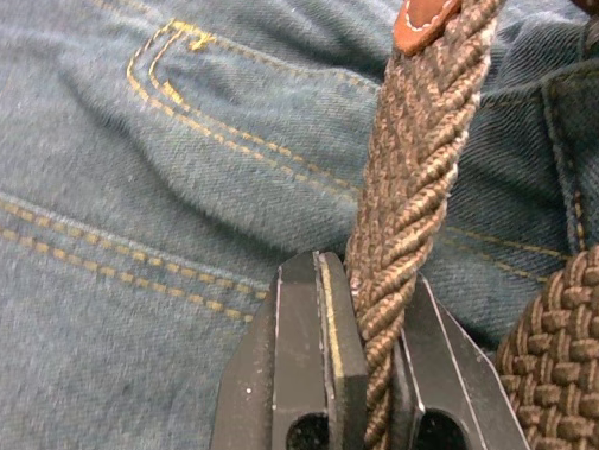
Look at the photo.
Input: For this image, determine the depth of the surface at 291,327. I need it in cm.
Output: 6.6
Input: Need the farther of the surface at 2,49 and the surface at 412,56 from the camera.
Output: surface at 2,49
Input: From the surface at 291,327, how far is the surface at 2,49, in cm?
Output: 13.1
